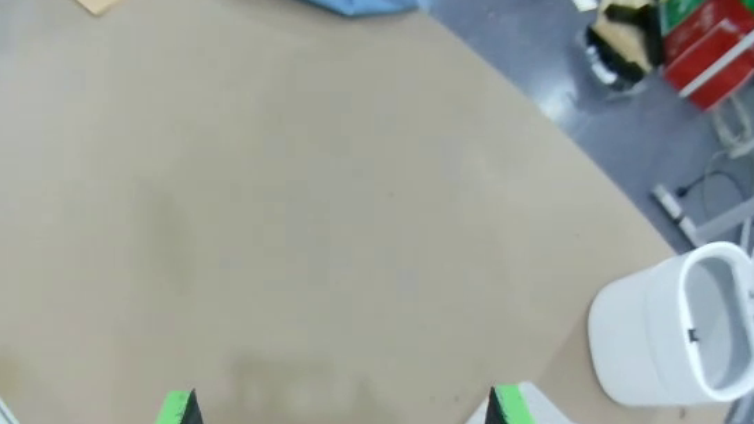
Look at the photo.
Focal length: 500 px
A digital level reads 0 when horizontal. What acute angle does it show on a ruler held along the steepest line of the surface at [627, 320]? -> 87°
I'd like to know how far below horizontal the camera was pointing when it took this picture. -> 67°
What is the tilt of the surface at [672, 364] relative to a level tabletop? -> 87°
